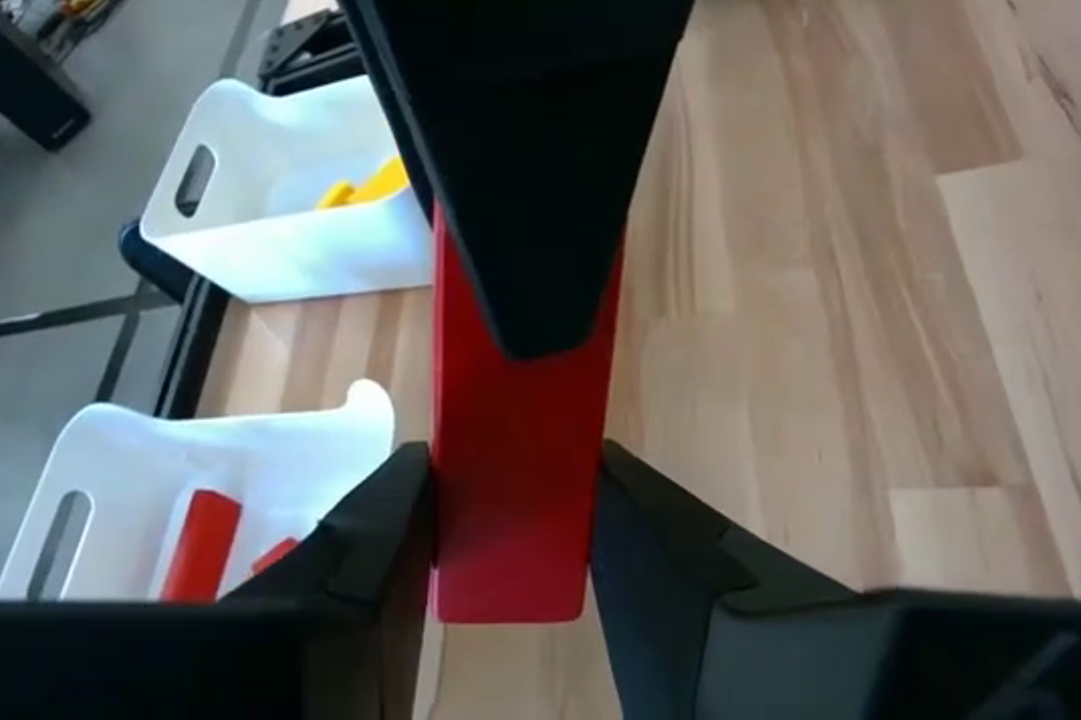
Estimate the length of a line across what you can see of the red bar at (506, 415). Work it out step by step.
Real size ≈ 2.4 cm
Edges: (434, 415), (603, 417)
Apparent size = √((603 - 434)² + (417 - 415)²) = 169 px
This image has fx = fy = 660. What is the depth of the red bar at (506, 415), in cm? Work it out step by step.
Distance from the camera = focal length · real size / apparent size = 660 · 2.4 / 169 = 9.4 cm
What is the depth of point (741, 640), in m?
0.059
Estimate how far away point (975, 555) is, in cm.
22.1
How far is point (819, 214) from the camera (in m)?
0.303
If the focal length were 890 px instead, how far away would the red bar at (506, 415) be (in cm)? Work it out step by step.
Distance from the camera = focal length · real size / apparent size = 890 · 2.4 / 169 = 12.6 cm
